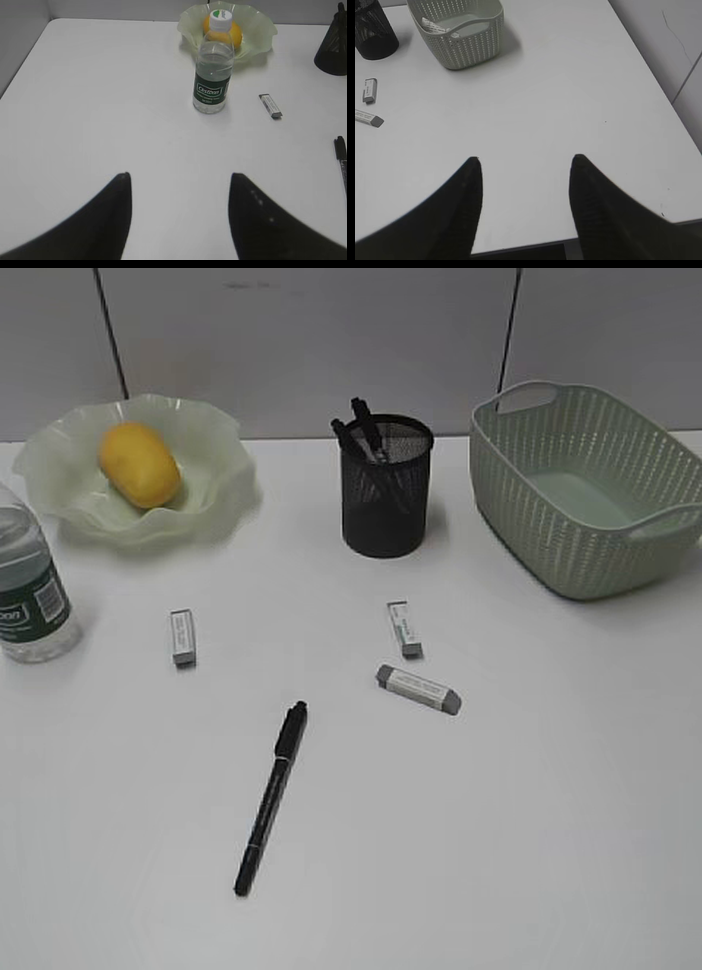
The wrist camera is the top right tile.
Work out how the tool tip must move in its own frame to touch the basket at (x=472, y=44). Use centimetres. Reply in plain English.
Answer: The move is 8.7 cm left, 0.3 cm up and 36.7 cm forward.
